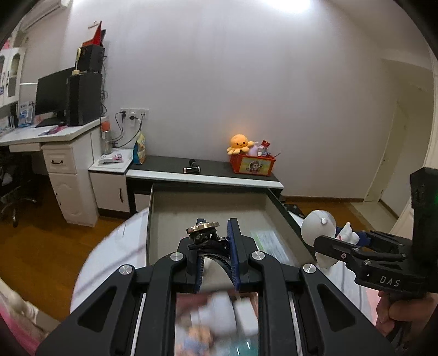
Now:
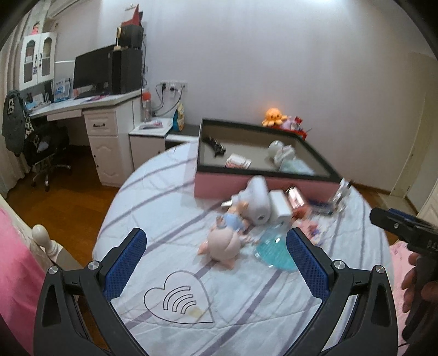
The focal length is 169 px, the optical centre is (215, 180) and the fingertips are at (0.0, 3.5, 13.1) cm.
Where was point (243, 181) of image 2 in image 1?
[203, 297]
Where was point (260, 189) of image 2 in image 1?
[223, 309]
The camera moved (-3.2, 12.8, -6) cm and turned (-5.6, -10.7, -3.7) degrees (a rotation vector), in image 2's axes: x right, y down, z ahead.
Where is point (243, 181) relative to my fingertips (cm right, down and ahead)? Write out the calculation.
Match in image 1: (203, 297)
Lens distortion: too large to triangulate
Depth by eye ≈ 25.0 cm
Right of the camera = (x − centre x) × depth ÷ focal length = (243 − 215) × 25.0 ÷ 169 = 4.1 cm
Down from the camera = (y − centre y) × depth ÷ focal length = (181 − 180) × 25.0 ÷ 169 = 0.1 cm
From the fingertips = (right, down, depth) − fingertips = (4.1, 0.1, 25.0) − (0.0, 3.5, 13.1) = (4.1, -3.4, 11.9) cm
Between the fingers? no
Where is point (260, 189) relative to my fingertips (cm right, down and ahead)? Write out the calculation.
Match in image 1: (223, 309)
Lens distortion: too large to triangulate
Depth by eye ≈ 22.7 cm
Right of the camera ≈ 6.3 cm
Down from the camera ≈ 1.2 cm
From the fingertips = (right, down, depth) − fingertips = (6.3, 1.2, 22.7) − (0.0, 3.5, 13.1) = (6.3, -2.3, 9.6) cm
Between the fingers? no
